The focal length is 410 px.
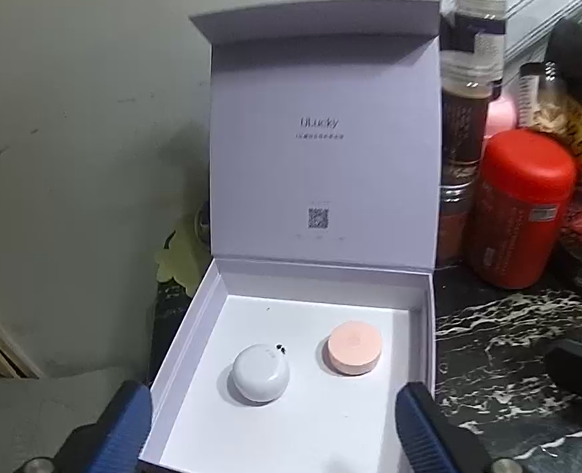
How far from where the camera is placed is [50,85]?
0.44 metres

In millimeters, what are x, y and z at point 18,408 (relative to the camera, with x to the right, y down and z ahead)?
(-561, 342, 650)

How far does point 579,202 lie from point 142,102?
532 mm

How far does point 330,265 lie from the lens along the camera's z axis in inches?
15.68

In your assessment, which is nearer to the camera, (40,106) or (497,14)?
(497,14)

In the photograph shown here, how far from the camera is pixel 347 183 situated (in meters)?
0.38

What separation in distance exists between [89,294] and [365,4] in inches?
24.67

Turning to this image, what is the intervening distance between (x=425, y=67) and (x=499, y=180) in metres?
0.13

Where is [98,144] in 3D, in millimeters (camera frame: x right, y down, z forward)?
(-258, -129, 500)

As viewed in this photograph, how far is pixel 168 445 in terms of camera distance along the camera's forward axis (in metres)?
0.32

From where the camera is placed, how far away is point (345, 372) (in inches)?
14.23

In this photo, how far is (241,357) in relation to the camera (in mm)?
350

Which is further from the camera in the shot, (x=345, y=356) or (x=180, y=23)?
(x=180, y=23)

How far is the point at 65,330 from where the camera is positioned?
71.0cm

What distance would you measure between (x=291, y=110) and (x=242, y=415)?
28.9cm

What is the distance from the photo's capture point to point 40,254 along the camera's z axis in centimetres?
59.1

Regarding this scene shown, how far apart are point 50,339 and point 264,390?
24.25 inches

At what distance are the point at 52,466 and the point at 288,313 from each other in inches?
14.56

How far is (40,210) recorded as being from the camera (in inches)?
21.37

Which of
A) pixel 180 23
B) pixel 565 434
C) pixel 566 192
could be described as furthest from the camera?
pixel 180 23

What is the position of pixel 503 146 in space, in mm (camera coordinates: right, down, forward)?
(212, -94, 363)

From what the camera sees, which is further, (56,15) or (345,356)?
(56,15)

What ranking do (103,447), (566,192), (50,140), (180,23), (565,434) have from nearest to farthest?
(103,447), (565,434), (566,192), (180,23), (50,140)
